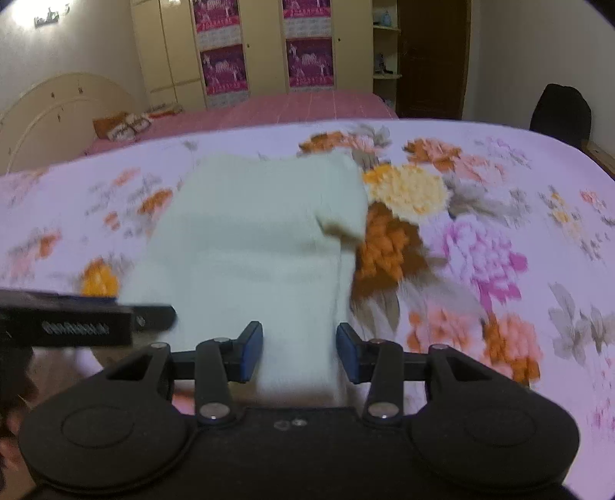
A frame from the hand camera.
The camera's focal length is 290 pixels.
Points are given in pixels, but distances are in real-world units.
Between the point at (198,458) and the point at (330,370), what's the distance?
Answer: 10.5 centimeters
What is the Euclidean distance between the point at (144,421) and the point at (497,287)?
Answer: 25.0 centimeters
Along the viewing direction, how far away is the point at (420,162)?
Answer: 35.4 centimeters
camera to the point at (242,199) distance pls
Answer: 24.5 centimeters
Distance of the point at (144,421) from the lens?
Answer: 4.7 centimeters
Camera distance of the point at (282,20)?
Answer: 171.6 centimeters
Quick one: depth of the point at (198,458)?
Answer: 4.1 centimeters
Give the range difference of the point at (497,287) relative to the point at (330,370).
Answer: 6.1 centimeters
